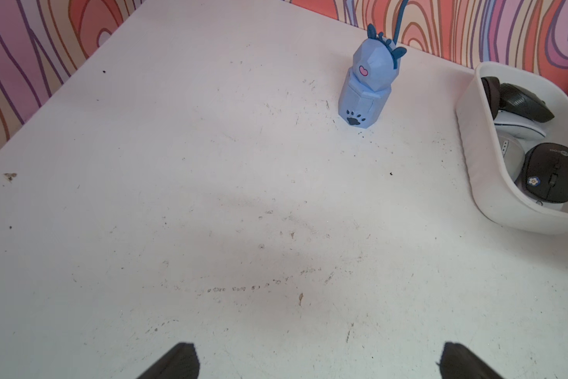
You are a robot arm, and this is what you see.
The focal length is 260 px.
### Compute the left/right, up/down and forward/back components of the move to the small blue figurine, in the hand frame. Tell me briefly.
About 0.063 m right, 0.067 m up and 0.294 m forward.

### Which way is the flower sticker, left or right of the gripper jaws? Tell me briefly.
Going by the photo, right.

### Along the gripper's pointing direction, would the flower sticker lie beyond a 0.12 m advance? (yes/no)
Yes.

